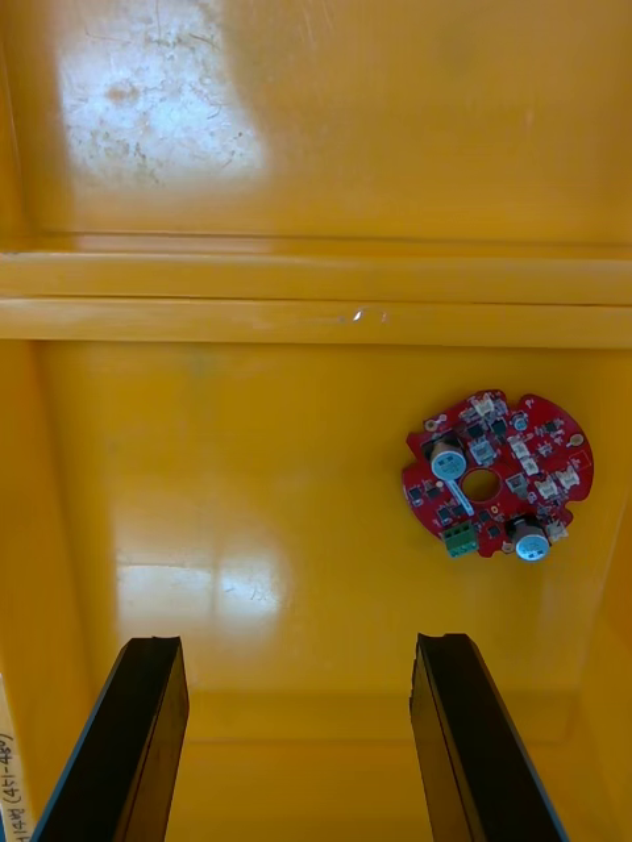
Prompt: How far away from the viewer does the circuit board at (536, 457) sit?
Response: Somewhere near 251 millimeters.

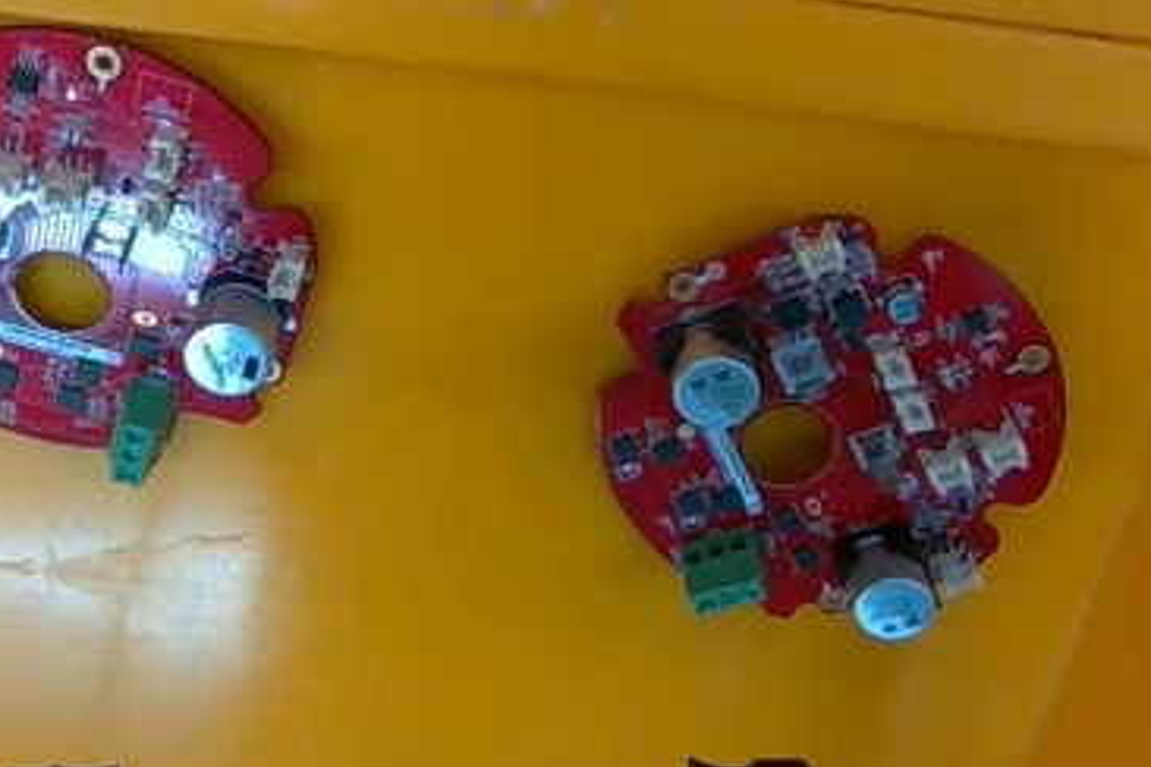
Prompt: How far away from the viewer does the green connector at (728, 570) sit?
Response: Somewhere near 257 millimeters.

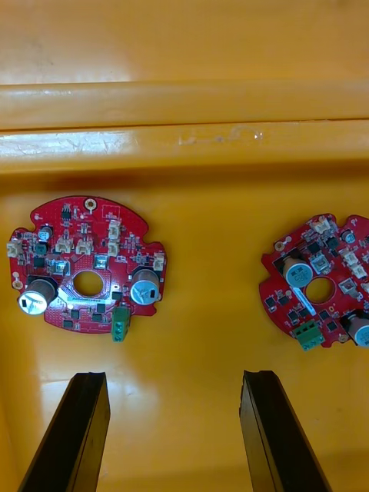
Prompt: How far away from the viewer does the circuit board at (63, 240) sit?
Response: Somewhere near 173 millimeters.

